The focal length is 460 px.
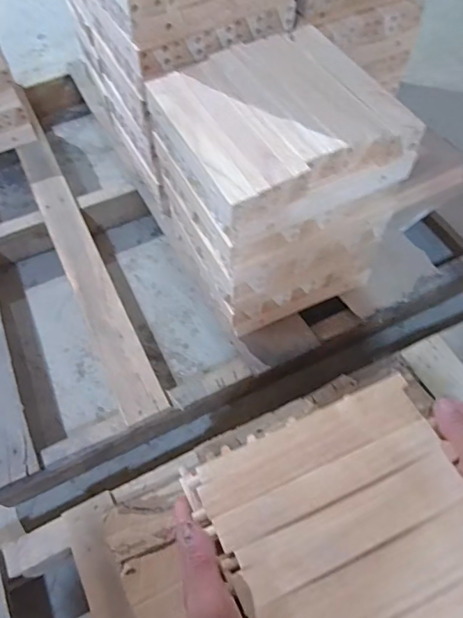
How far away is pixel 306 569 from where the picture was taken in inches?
17.04

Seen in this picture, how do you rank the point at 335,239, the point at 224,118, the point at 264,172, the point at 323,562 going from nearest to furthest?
the point at 323,562, the point at 264,172, the point at 224,118, the point at 335,239

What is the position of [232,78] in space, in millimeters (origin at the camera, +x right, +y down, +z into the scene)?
(0, -307, 625)

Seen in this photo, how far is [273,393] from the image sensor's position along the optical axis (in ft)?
2.697

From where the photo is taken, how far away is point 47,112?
125.1 cm

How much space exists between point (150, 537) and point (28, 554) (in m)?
0.176

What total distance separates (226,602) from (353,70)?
626 mm

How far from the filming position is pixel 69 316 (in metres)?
0.910

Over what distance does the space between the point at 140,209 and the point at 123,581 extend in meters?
0.730

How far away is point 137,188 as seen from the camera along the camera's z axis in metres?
0.966

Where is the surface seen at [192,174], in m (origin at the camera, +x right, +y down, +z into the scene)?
(-0.052, -0.172, 0.593)

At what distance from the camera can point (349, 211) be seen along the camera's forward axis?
637mm

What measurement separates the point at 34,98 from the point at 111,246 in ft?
1.813

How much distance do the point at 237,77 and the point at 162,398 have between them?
18.66 inches

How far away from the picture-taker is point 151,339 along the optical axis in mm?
895

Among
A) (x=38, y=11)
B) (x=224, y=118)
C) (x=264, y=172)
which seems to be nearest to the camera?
(x=264, y=172)

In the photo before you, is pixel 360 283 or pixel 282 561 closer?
pixel 282 561

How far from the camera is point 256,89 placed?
611 millimetres

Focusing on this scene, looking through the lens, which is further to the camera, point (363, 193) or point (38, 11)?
point (38, 11)

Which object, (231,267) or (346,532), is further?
(231,267)

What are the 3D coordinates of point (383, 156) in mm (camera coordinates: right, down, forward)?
(182, -185, 582)

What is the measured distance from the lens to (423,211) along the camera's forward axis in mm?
927

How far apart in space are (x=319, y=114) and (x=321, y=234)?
0.501 ft
